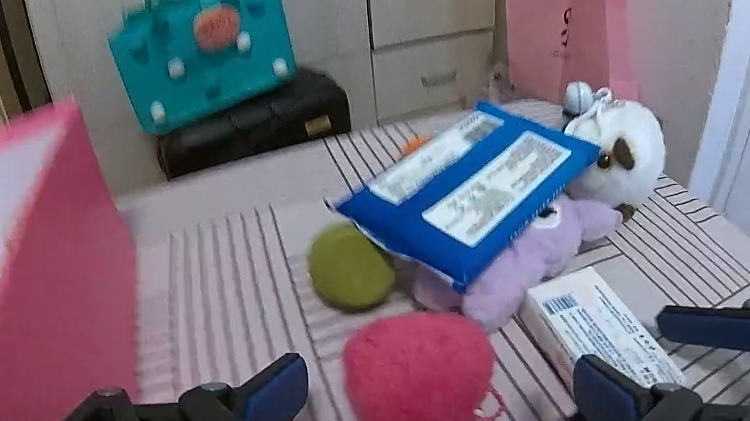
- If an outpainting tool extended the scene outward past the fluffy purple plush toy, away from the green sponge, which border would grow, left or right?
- right
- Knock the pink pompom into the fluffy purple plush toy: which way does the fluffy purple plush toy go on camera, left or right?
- right
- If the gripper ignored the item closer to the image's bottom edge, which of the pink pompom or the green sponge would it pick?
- the green sponge
